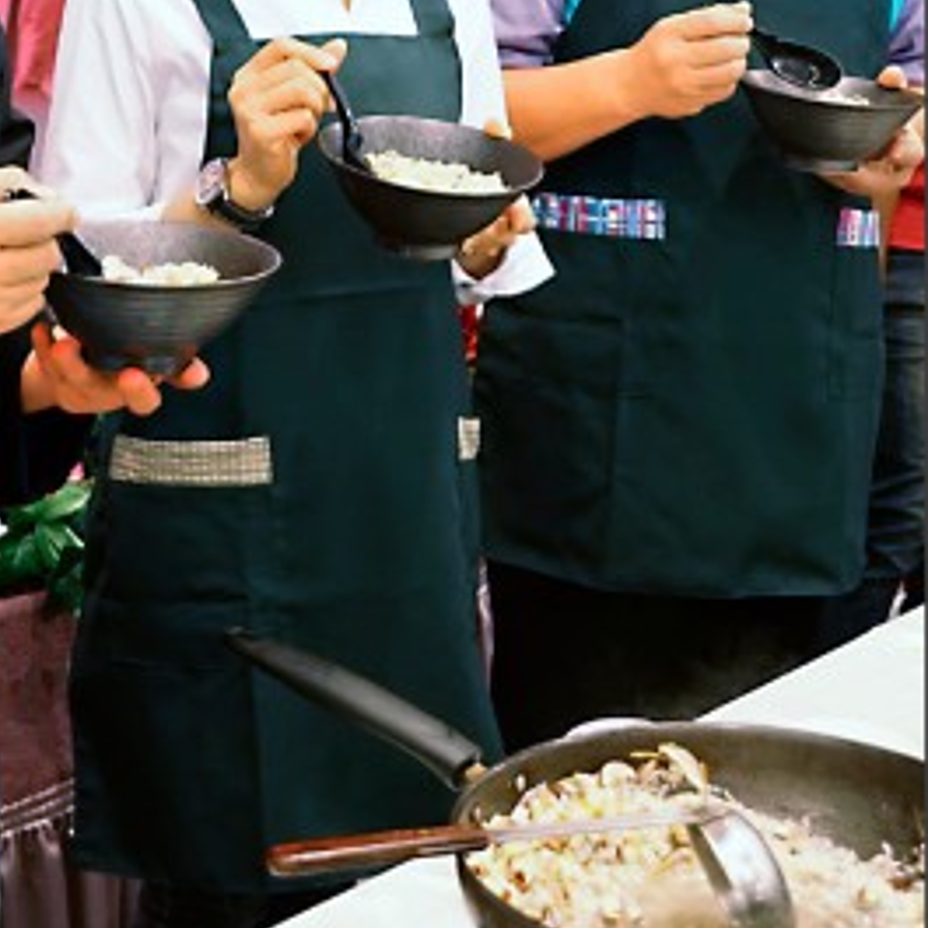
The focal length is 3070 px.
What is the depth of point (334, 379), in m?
2.51
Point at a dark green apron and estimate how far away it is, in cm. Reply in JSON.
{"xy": [288, 516], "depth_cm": 250.7}
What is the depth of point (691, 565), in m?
2.83
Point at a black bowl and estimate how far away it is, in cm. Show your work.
Pixel: (159, 306)
Edges: (61, 320), (278, 257)
Span in pixels = √((278 - 61)² + (320 - 257)²) = 226 px
True span ≈ 15.0 cm
Depth = focal length × true span / span in pixels = 3070 × 15.0 / 226 = 203.8 cm
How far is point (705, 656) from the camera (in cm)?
293.9
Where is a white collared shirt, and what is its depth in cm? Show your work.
Pixel: (169, 50)
Edges: (57, 78), (488, 12)
Span in pixels = √((488 - 57)² + (78 - 12)²) = 436 px
True span ≈ 34.9 cm
Depth = focal length × true span / span in pixels = 3070 × 34.9 / 436 = 245.7 cm
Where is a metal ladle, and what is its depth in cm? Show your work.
Pixel: (709, 845)
Edges: (274, 845), (786, 880)
Span in pixels = √((786 - 274)² + (880 - 845)²) = 513 px
True span ≈ 27.1 cm
Depth = focal length × true span / span in pixels = 3070 × 27.1 / 513 = 162.2 cm
